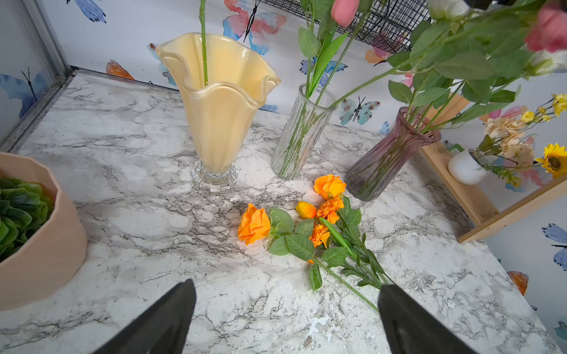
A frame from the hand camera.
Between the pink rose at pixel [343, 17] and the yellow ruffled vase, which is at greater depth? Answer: the pink rose
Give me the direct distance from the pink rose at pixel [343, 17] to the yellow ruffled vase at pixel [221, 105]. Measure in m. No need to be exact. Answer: roughly 0.22 m
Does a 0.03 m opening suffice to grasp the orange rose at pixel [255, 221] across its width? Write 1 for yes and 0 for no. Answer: 0
